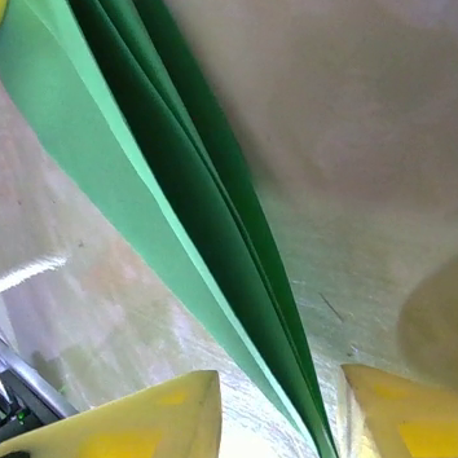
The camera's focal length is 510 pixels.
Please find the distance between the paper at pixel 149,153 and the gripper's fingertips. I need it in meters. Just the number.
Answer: 0.053
